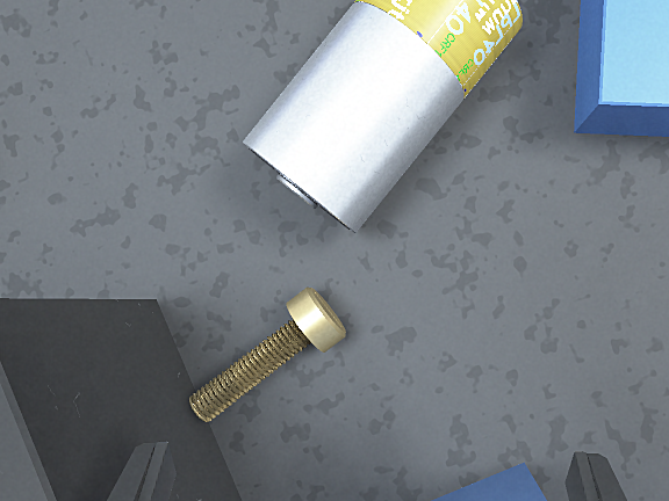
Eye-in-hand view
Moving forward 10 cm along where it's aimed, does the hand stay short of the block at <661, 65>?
No

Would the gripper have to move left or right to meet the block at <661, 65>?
Right

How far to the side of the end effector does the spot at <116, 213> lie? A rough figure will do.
7 cm to the left

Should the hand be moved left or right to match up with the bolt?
Left

